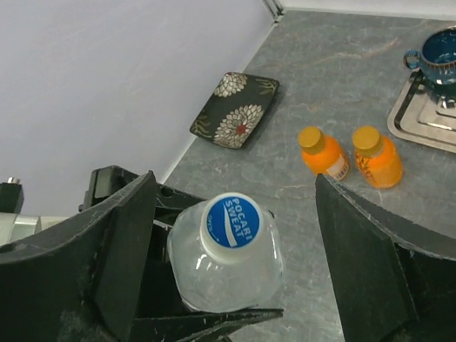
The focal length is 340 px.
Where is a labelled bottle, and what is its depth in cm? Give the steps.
Position in the image: (378, 159)
Endpoints: (357, 166), (395, 147)
Span in the image = sqrt((395 - 357)^2 + (166 - 147)^2) = 42 px
Actual span ≈ 6.1 cm
Distance = focal length * actual span / span in the image = 340 * 6.1 / 42 = 49.4 cm
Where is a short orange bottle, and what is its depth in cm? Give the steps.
Position in the image: (324, 157)
Endpoints: (309, 168), (336, 141)
Span in the image = sqrt((336 - 309)^2 + (168 - 141)^2) = 38 px
Actual span ≈ 6.2 cm
Distance = focal length * actual span / span in the image = 340 * 6.2 / 38 = 55.5 cm
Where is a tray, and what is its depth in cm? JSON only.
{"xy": [439, 119], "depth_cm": 55.7}
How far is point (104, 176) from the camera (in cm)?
21.3
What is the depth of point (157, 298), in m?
0.231
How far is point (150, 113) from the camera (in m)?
0.838
